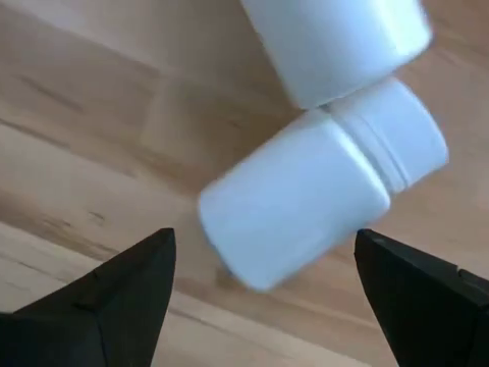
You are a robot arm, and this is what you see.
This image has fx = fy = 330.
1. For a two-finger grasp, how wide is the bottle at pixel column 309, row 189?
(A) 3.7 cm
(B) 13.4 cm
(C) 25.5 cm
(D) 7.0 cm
A
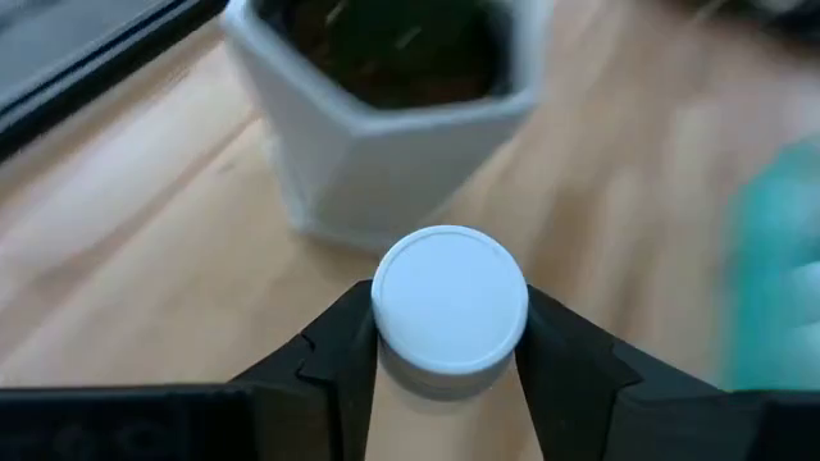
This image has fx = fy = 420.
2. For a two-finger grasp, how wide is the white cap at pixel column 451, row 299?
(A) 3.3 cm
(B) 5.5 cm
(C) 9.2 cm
A
